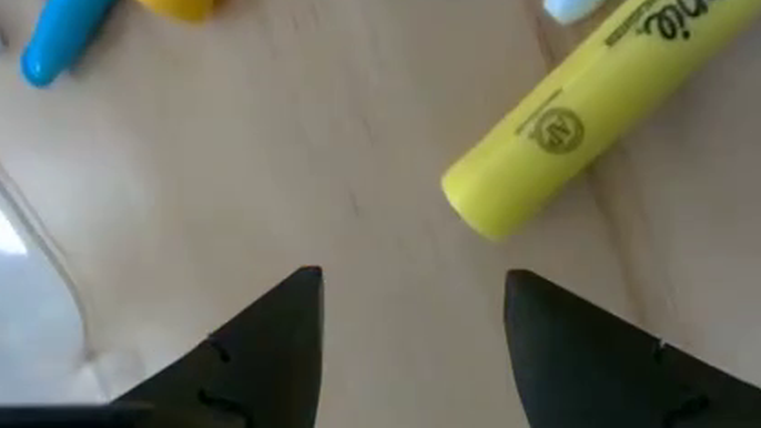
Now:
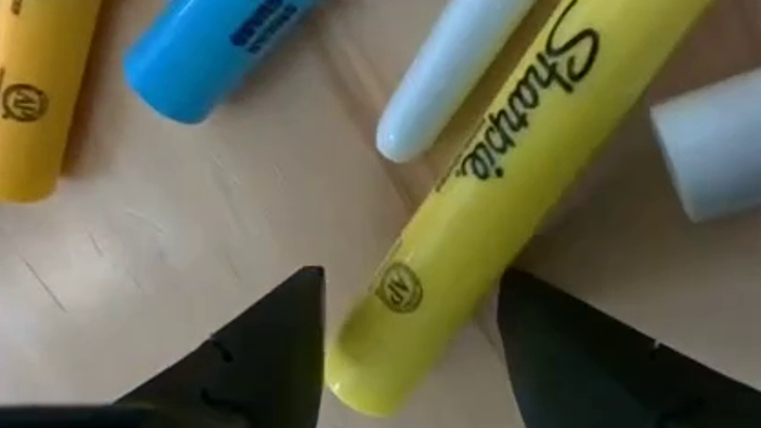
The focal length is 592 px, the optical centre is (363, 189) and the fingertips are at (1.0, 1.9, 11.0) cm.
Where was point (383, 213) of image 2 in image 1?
[526, 69]
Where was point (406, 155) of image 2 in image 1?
[572, 16]
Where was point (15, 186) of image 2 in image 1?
[178, 3]
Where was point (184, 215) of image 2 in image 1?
[327, 58]
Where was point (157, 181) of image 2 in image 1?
[305, 24]
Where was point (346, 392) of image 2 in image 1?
[463, 202]
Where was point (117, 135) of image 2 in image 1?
out of view
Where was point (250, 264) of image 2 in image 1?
[382, 116]
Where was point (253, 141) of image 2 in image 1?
out of view
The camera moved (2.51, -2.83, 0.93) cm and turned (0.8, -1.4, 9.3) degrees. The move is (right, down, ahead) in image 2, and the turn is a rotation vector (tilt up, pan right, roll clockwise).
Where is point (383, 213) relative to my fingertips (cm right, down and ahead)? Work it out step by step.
Same point in image 1: (526, 69)
Lens distortion: small
With the camera's turn undone = (526, 69) rotated by (-0.8, 1.4, -9.3) degrees = (520, 51)
Shift in y = 51 - 213 = -162 px
Pixels from centre = 51 - 189 = -138 px
Depth = (focal length * move down - pixels from centre * move ahead) / shift = (592 * (-2.83) - (-138) * 0.93) / (-162) = (-1675.36 - (-128.34)) / (-162) = -1547.02 / (-162) = 9.5 cm
Right of the camera = (x - centre x) * depth / focal length = (383 - 363) * 9.5 / 592 = 0.3 cm
Down from the camera = (y - centre y) * depth / focal length = (213 - 189) * 9.5 / 592 = 0.4 cm
Offset = (right, down, depth) - fingertips = (0.3, 0.4, 9.5) - (1.0, 1.9, 11.0) = (-0.7, -1.5, -1.5) cm
Is that point where the fingertips would close? no
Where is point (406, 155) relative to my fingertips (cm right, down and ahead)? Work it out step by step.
Same point in image 1: (572, 16)
Lens distortion: small
With the camera's turn undone = (572, 16) rotated by (-0.8, 1.4, -9.3) degrees = (557, -9)
Shift in y = -9 - 155 = -164 px
Pixels from centre = -9 - 189 = -198 px
Depth = (focal length * move down - pixels from centre * move ahead) / shift = (592 * (-2.83) - (-198) * 0.93) / (-164) = (-1675.36 - (-184.14)) / (-164) = -1491.22 / (-164) = 9.1 cm
Right of the camera = (x - centre x) * depth / focal length = (406 - 363) * 9.1 / 592 = 0.7 cm
Down from the camera = (y - centre y) * depth / focal length = (155 - 189) * 9.1 / 592 = -0.5 cm
Offset = (right, down, depth) - fingertips = (0.7, -0.5, 9.1) - (1.0, 1.9, 11.0) = (-0.3, -2.4, -1.9) cm
Is that point where the fingertips would close? no
